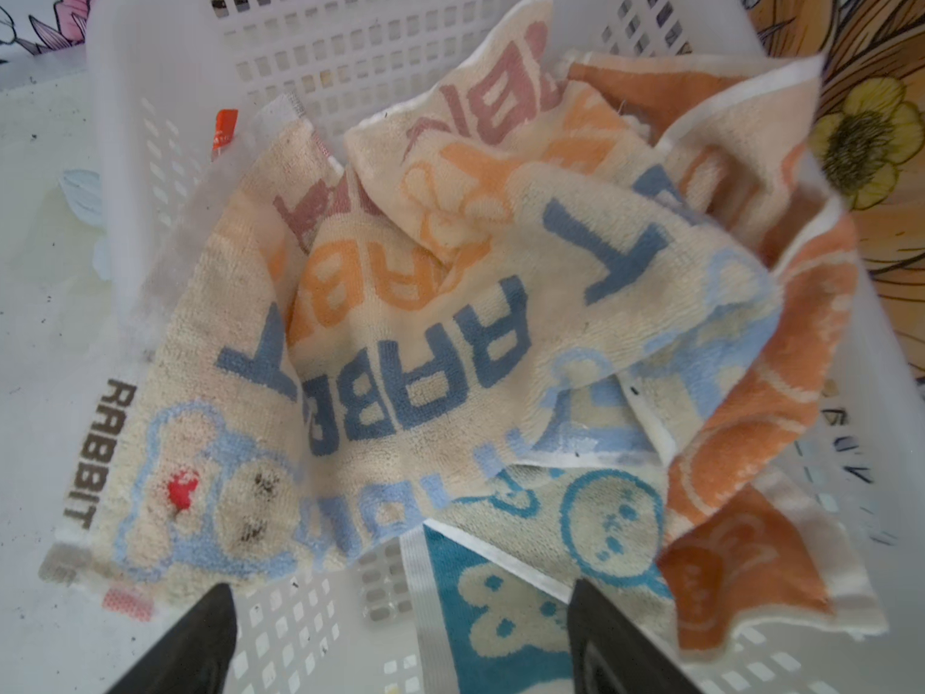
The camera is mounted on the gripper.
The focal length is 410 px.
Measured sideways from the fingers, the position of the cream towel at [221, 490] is 5.9 cm left.
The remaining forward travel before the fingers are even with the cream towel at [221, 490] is 4.5 cm.
